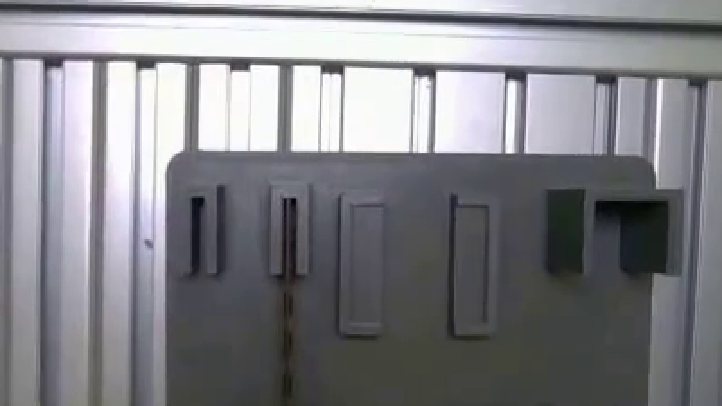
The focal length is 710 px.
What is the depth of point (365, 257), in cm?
29.2
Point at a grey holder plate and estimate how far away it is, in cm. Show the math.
Pixel: (475, 288)
Edges: (167, 395), (645, 400)
Apparent size = √((645 − 167)² + (400 − 395)²) = 478 px
True size ≈ 20.4 cm
Distance = focal length × true size / apparent size = 710 × 20.4 / 478 = 30.3 cm
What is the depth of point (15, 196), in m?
0.303
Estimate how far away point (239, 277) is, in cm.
29.7
